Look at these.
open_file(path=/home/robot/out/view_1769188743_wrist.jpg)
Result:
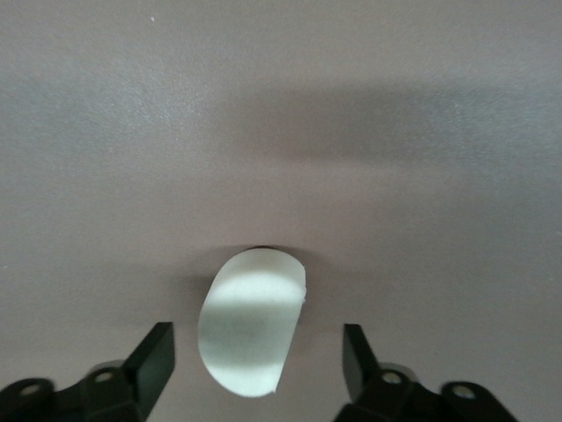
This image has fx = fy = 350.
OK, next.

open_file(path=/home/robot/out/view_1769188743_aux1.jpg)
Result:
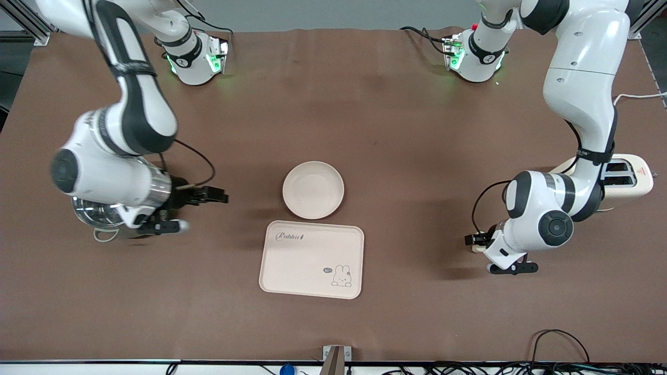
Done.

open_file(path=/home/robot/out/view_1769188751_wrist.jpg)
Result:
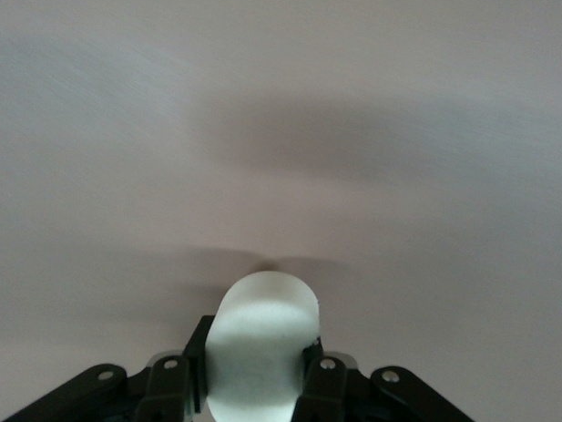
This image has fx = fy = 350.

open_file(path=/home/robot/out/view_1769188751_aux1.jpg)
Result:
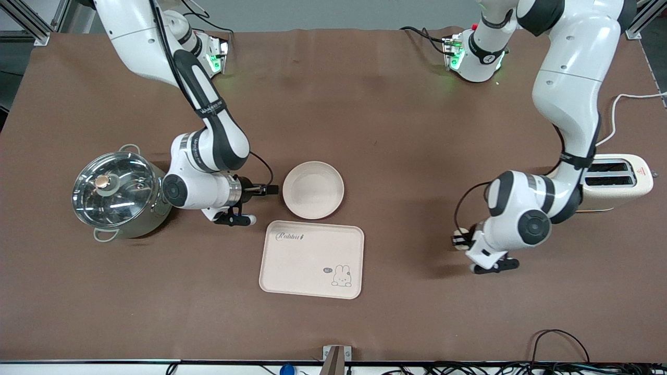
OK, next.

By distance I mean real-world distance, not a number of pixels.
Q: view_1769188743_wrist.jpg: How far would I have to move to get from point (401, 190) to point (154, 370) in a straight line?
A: 13.0 cm
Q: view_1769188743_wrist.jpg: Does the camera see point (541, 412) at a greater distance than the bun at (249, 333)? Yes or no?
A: yes
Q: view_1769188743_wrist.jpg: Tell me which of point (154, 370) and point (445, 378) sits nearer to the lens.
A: point (154, 370)
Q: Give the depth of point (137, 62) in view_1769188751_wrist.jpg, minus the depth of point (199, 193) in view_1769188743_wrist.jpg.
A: -2.3 cm
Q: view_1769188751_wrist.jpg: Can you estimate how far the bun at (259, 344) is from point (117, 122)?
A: 10.8 cm
